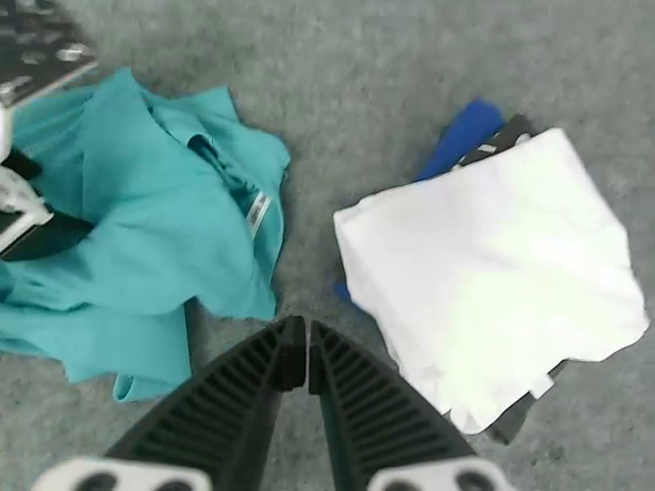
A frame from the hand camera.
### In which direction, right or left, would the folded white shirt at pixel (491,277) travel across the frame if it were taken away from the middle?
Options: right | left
right

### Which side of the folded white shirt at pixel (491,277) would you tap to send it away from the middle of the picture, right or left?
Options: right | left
left

